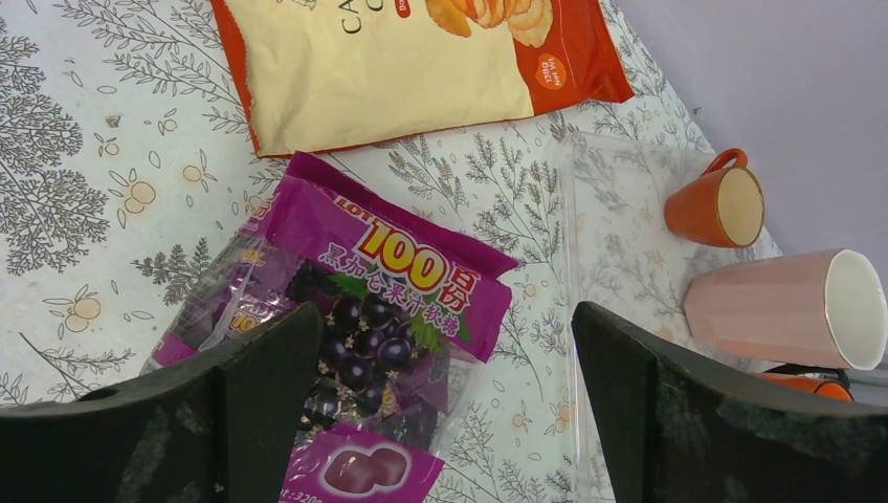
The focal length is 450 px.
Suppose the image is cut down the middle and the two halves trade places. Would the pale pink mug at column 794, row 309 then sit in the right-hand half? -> no
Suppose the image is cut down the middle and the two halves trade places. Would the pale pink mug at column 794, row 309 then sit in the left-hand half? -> yes
